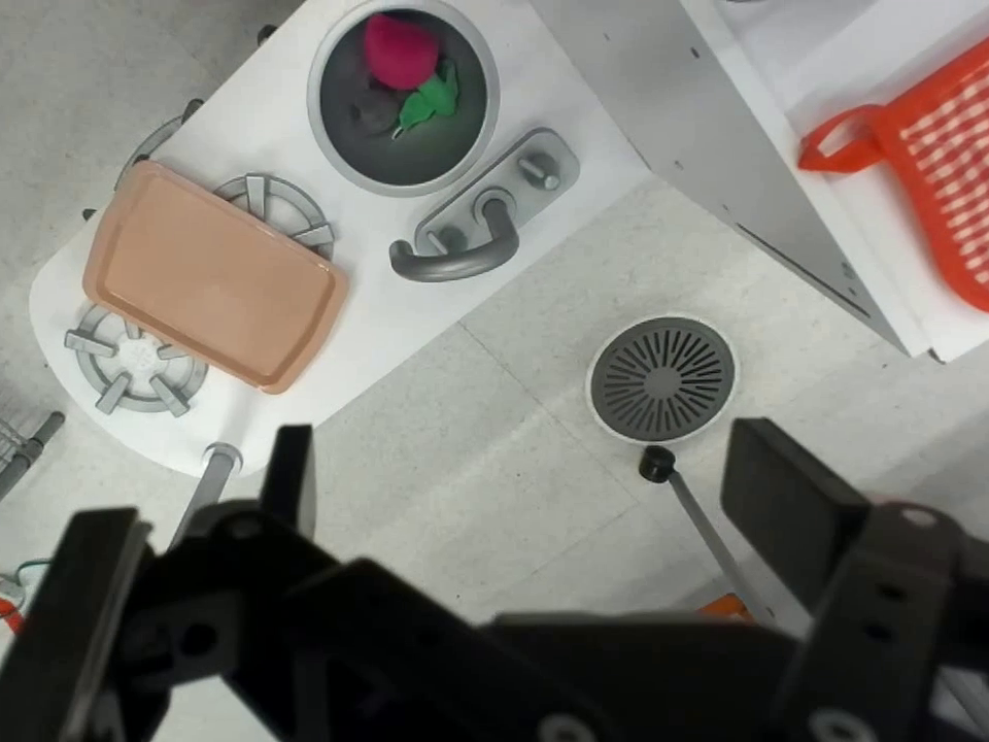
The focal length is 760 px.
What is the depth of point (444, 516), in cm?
133.8
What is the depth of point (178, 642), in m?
0.10
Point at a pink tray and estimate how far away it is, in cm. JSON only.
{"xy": [213, 274], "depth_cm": 68.8}
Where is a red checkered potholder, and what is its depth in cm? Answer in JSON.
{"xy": [987, 174], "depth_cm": 27.5}
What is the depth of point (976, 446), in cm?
121.1
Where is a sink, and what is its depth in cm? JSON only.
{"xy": [404, 190], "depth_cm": 66.8}
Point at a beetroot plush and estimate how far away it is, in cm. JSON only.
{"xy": [402, 51], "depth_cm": 62.1}
